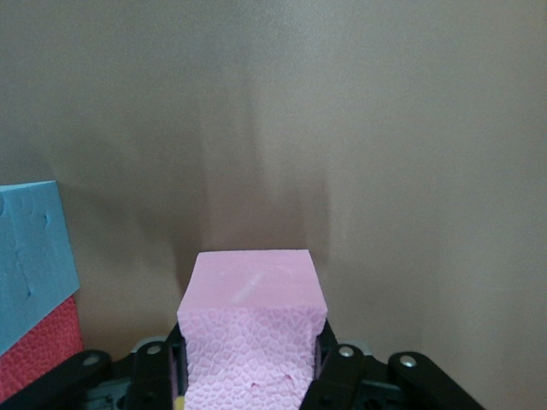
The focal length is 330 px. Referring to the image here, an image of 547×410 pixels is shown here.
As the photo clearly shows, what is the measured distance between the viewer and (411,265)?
0.19 metres

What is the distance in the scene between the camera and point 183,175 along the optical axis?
170 millimetres

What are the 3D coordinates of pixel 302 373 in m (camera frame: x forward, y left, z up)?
(0.133, -0.011, -0.067)

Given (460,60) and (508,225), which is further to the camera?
(508,225)

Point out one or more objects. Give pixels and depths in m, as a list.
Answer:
- pink block (252, 337): 0.127 m

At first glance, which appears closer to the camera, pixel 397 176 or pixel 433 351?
pixel 397 176

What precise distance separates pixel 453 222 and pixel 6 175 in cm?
23.7

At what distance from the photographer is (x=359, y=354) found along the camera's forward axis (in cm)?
11.3

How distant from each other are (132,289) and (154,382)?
0.332ft

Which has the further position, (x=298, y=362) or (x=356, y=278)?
(x=356, y=278)

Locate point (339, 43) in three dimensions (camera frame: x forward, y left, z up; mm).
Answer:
(162, -31, 81)

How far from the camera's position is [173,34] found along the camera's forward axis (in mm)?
157

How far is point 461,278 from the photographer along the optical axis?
7.60 inches

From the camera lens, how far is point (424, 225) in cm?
18.5

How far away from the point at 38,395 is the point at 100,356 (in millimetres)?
21

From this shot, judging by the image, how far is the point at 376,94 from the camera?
169mm

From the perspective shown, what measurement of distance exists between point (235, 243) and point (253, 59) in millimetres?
94

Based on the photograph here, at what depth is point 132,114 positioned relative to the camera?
0.534 feet
